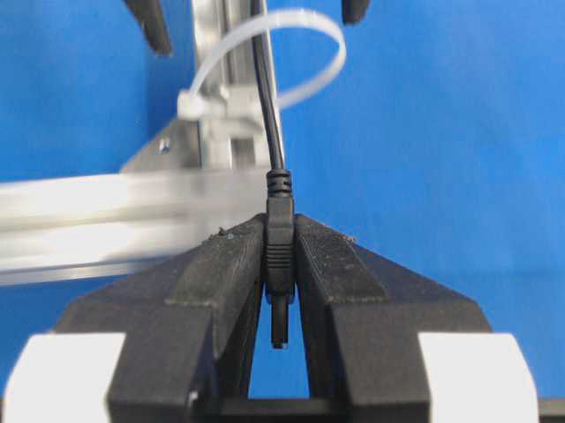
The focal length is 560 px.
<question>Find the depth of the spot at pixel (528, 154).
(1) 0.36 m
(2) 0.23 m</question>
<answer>(2) 0.23 m</answer>
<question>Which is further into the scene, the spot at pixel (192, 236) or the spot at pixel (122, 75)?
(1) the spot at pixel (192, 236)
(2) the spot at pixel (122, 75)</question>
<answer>(2) the spot at pixel (122, 75)</answer>
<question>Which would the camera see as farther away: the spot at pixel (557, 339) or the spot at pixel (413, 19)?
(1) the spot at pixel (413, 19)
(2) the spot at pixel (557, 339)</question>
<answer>(1) the spot at pixel (413, 19)</answer>
